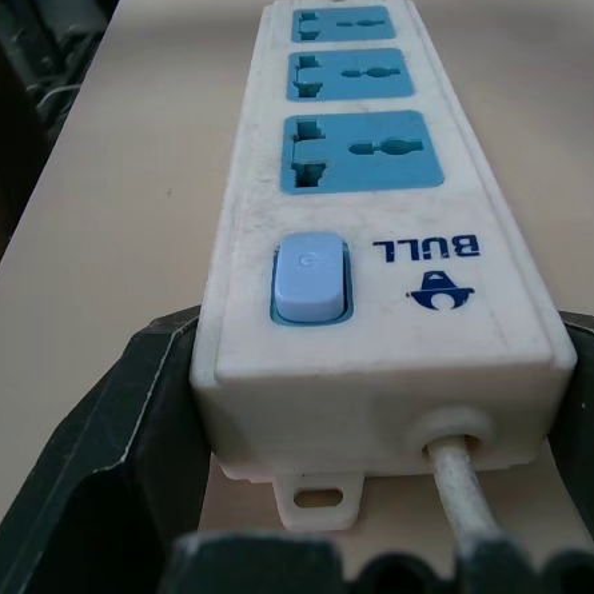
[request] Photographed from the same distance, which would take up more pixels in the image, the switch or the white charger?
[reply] the white charger
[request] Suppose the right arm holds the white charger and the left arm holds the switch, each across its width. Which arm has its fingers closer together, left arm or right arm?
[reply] left arm
